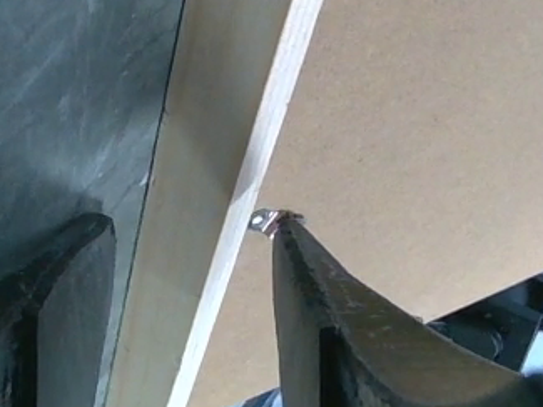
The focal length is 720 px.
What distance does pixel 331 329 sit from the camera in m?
0.088

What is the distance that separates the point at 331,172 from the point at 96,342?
8.2 centimetres

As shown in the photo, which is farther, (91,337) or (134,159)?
(134,159)

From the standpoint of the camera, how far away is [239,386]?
246 mm

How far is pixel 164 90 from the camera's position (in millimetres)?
141

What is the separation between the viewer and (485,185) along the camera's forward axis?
0.261m

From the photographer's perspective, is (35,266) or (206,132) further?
(206,132)

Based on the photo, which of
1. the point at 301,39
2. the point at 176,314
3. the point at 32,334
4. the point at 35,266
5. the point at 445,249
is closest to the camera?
the point at 32,334

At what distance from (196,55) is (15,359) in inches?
2.82

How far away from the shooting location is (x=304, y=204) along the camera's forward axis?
0.190 m

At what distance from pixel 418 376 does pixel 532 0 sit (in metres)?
0.147

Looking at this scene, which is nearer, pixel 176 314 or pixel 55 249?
pixel 55 249

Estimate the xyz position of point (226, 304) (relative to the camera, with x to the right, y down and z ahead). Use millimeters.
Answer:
(-13, 27, 199)

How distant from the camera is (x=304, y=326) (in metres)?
0.095

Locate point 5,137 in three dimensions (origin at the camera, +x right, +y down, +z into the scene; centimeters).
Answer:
(-4.0, -1.0, 10.4)

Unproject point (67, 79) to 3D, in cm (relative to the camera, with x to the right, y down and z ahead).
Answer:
(-3.2, -2.0, 11.0)

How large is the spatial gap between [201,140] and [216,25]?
0.026 metres

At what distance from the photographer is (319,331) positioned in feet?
0.290

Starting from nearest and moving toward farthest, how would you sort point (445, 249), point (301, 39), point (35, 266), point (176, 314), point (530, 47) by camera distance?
point (35, 266) < point (301, 39) < point (176, 314) < point (530, 47) < point (445, 249)

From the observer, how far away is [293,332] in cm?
10.4

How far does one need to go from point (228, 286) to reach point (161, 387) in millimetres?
35

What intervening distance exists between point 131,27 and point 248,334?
4.96 inches

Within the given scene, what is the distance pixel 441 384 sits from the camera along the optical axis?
0.070m
